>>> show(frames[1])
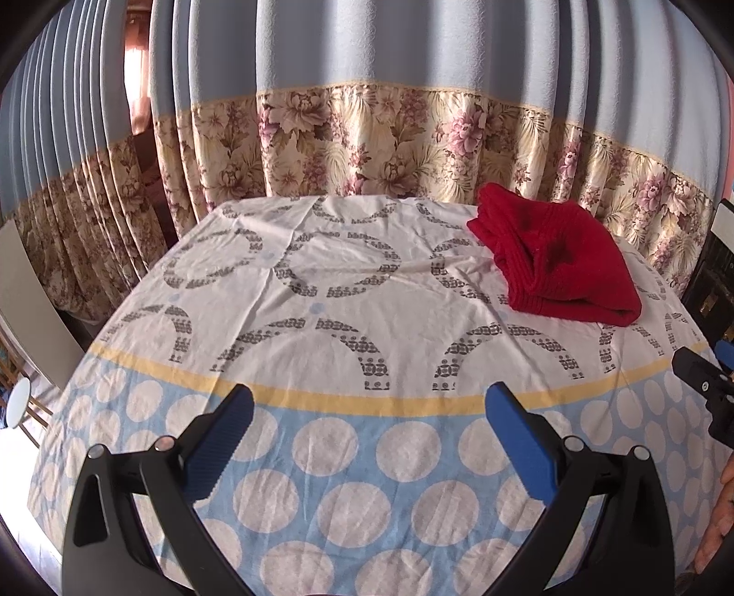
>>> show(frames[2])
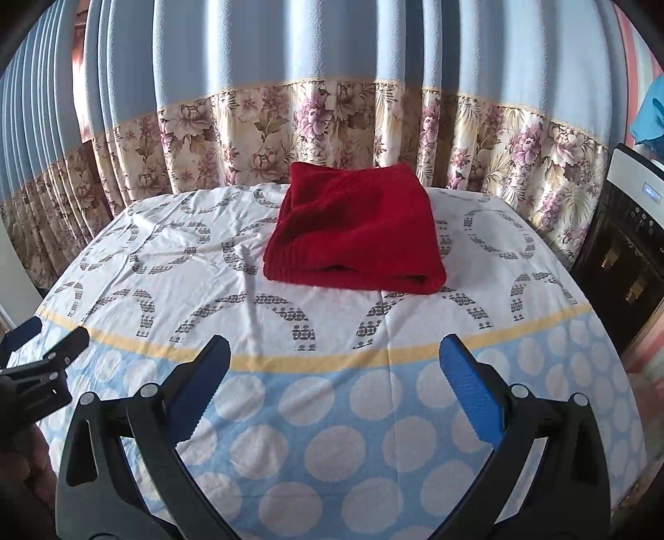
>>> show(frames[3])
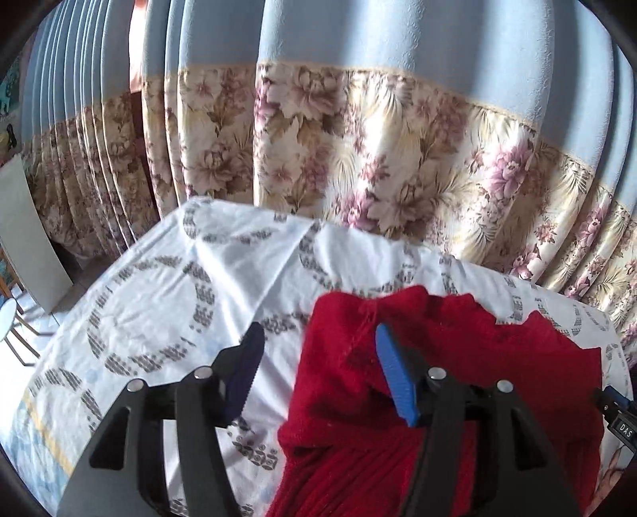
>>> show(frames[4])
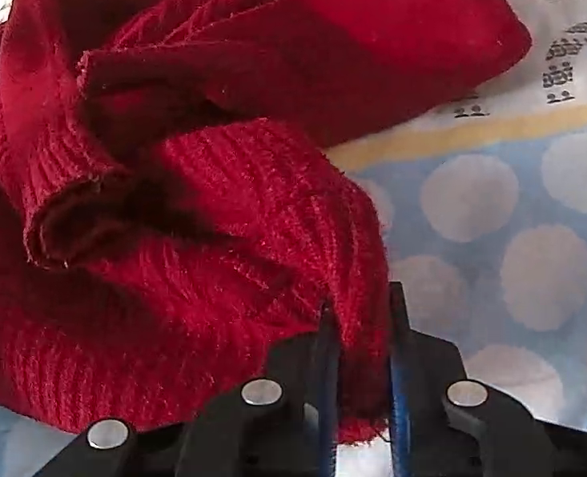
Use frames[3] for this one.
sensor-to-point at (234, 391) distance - 7.2 centimetres
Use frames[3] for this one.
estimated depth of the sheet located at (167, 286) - 24.0 centimetres
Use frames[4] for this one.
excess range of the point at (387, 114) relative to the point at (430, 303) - 5.6 centimetres
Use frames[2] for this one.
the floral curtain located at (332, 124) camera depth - 57.7 centimetres
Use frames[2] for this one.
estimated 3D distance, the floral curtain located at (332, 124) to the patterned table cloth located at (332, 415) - 61.9 centimetres
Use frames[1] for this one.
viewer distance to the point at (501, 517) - 13.4 centimetres
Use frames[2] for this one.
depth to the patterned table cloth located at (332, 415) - 18.5 centimetres
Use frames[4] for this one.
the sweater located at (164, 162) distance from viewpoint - 17.7 centimetres
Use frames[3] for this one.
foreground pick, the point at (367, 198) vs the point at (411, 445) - The point at (411, 445)
